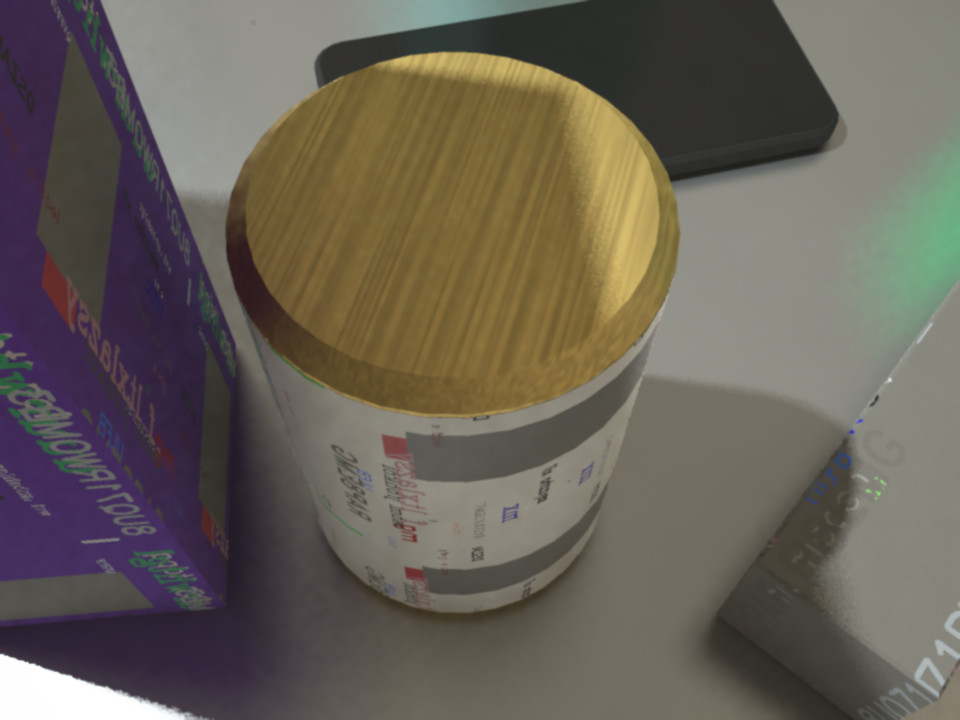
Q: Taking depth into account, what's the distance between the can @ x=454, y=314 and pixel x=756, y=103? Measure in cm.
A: I get 19.9 centimetres.
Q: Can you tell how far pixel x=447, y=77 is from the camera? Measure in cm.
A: About 17.1 centimetres from the camera.
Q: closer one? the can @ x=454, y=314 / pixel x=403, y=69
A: the can @ x=454, y=314
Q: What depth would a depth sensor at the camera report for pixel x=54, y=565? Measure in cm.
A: 20.0 centimetres, roughly.
